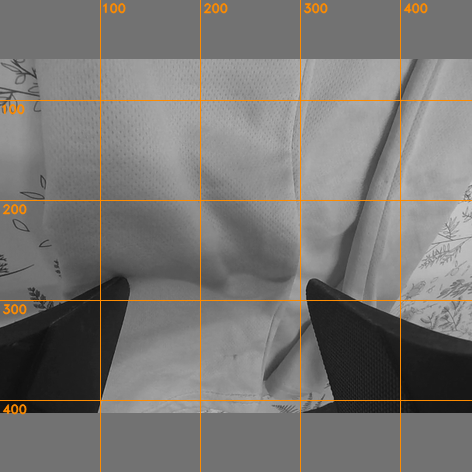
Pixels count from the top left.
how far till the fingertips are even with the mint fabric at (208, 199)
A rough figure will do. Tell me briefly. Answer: 1 inch.
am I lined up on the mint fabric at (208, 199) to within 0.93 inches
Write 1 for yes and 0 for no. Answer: 0
